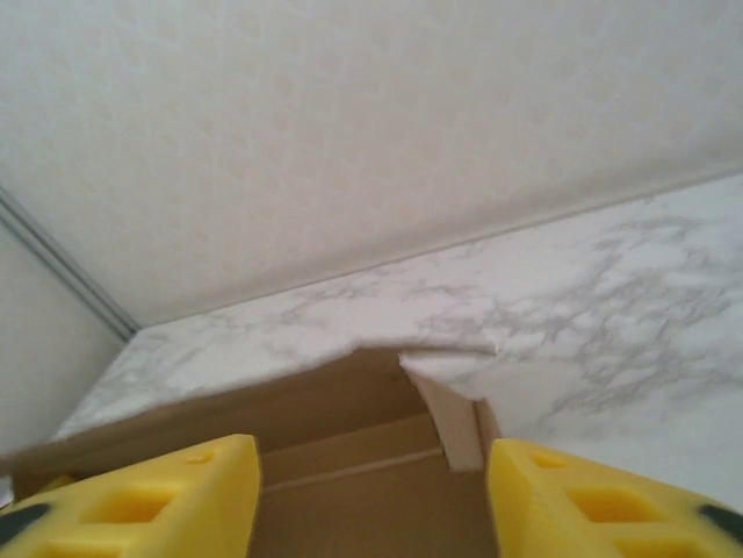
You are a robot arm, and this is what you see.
TCP approach offset of the cardboard located at column 413, row 491 (millimeters) = 183
lateral correction for the cardboard located at column 413, row 491 = right
Up/down to aim the jaws at the cardboard located at column 413, row 491 (camera frame) = down
